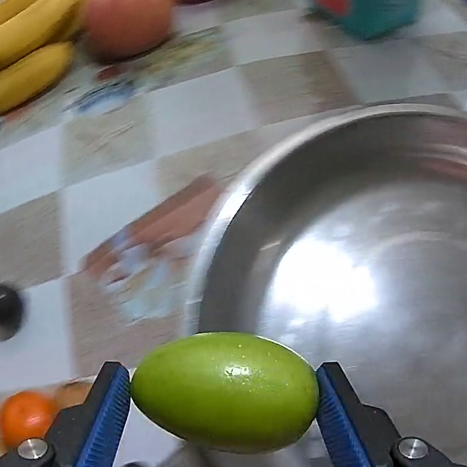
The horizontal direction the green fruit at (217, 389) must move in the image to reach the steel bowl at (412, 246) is right.
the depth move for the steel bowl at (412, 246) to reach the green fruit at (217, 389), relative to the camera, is closer
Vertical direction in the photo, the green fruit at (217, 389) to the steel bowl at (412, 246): up.
